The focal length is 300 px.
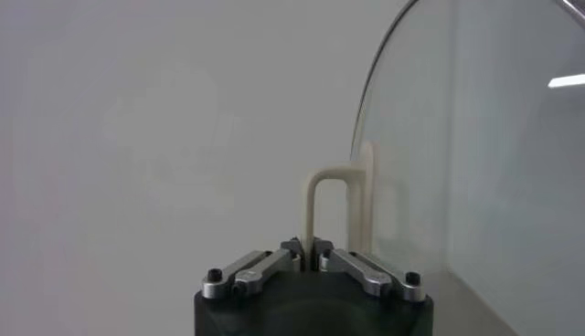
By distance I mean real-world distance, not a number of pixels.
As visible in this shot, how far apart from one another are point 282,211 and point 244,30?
345 millimetres

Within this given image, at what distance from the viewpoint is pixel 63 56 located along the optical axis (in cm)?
58.1

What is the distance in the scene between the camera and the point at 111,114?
594 millimetres

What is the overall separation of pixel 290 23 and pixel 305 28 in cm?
3.0

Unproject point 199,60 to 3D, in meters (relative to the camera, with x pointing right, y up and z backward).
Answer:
(-0.175, 0.211, -0.565)

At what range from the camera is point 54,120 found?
23.65 inches

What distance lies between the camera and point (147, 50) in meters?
0.571

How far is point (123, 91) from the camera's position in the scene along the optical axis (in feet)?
1.924

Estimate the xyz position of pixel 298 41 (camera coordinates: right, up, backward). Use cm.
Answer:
(1.0, 23.8, -54.4)

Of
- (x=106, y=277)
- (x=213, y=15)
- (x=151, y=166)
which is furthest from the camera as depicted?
(x=106, y=277)

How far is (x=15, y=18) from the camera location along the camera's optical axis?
1.870ft

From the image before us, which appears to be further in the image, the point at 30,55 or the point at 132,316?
the point at 132,316

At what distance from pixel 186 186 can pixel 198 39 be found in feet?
0.925

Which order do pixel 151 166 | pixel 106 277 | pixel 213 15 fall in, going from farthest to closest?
pixel 106 277 > pixel 151 166 > pixel 213 15

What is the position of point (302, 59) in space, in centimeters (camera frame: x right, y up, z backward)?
(1.7, 20.6, -54.7)

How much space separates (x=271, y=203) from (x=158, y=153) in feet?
0.808

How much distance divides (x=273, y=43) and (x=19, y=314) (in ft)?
2.667

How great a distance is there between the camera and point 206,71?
1.860 ft

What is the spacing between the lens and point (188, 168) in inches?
23.50

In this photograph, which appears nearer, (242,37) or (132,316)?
(242,37)

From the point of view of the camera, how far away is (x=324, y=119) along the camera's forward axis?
0.558 metres

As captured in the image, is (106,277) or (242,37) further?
(106,277)

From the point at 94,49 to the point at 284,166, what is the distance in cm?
43.2
